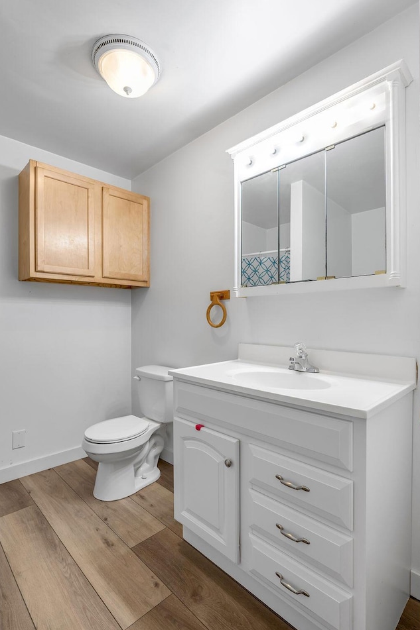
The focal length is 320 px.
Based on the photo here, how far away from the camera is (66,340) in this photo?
2.49 m

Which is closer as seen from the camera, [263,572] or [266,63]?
[263,572]

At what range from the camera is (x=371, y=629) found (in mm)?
979

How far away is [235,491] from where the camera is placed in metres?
1.27

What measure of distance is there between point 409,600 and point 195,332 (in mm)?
1662

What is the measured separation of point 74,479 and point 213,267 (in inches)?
68.6

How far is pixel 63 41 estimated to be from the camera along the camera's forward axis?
1432 mm

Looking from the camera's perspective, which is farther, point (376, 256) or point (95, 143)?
point (95, 143)

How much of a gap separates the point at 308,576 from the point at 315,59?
217cm

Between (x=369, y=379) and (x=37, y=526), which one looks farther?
(x=37, y=526)

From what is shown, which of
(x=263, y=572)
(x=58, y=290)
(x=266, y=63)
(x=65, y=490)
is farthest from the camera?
(x=58, y=290)

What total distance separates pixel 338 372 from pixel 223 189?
1.30 m

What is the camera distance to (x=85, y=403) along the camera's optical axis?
2599 millimetres

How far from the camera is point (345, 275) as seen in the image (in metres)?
1.45

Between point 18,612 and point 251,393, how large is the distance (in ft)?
3.98

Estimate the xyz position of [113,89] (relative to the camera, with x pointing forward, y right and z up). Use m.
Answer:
(1.59, -0.48, 1.13)

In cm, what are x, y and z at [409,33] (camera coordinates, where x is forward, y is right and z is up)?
(130, 81, 115)

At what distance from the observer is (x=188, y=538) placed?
1.58 metres

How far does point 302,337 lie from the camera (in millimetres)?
1639

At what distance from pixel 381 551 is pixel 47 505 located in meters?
1.81

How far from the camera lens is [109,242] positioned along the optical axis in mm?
2398

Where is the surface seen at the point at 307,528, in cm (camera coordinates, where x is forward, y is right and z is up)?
(103, 31, -68)

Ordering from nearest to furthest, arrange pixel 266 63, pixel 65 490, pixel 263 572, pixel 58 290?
pixel 263 572
pixel 266 63
pixel 65 490
pixel 58 290
